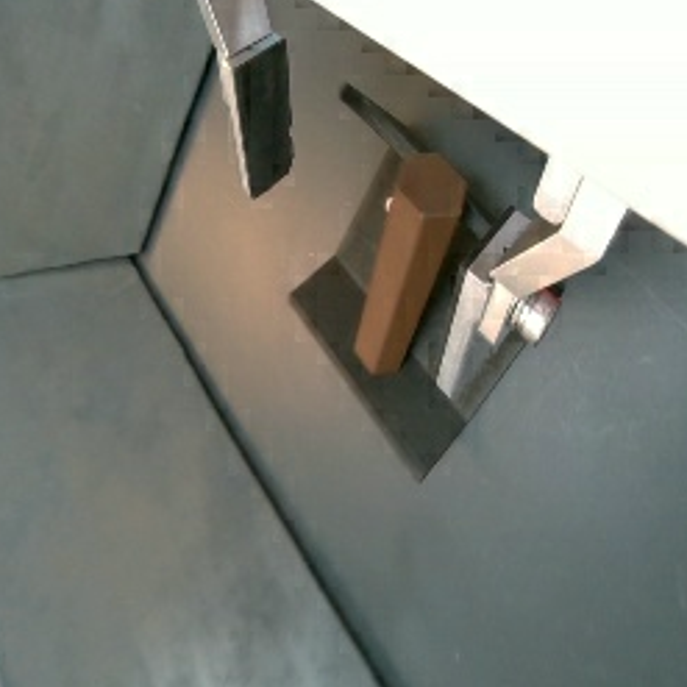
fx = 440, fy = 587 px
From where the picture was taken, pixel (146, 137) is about 36.3 cm away.
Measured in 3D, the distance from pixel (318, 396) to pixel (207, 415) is 10.7 cm.
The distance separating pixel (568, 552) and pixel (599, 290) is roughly 10.9 cm.
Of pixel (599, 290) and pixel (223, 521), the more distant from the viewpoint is pixel (223, 521).
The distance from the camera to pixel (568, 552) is 24.2 cm.
